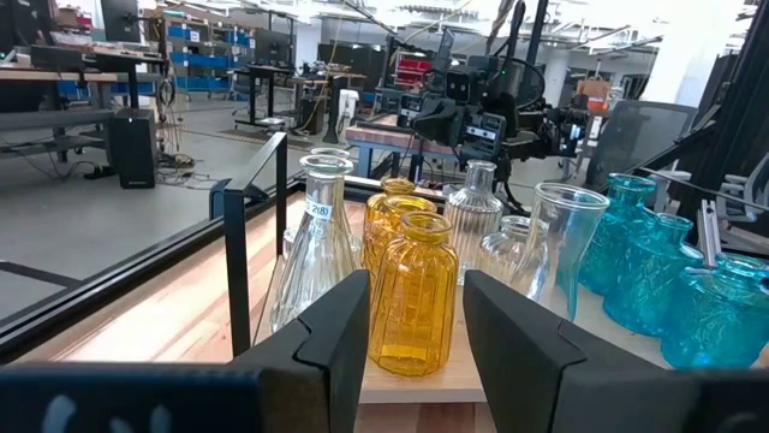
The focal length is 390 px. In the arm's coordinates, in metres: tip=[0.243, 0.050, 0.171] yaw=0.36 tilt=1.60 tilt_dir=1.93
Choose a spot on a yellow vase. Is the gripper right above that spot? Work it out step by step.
Yellow vase: at (413, 295)
Spot straight below the gripper: below the picture
Error right in the picture ≈ 0.017 m
Error up in the picture ≈ 0.141 m
Picture right, in the arm's axes = (cos(yaw), sin(yaw)) = (cos(0.36), sin(0.36)) = (0.936, 0.352)
Picture up, in the arm's axes = (-sin(yaw), cos(yaw)) = (-0.352, 0.936)
Move = error right · picture right + error up · picture up = 0.017 · (0.936, 0.352) + 0.141 · (-0.352, 0.936) = (-0.034, 0.138) m
Goal = tip + move = (0.243, 0.050) + (-0.034, 0.138) = (0.209, 0.188) m
Distance to move = √((-0.034)² + 0.138²) = 0.142 m
Lined up (within 0.02 m)? 0.142 ≥ 0.02, so no
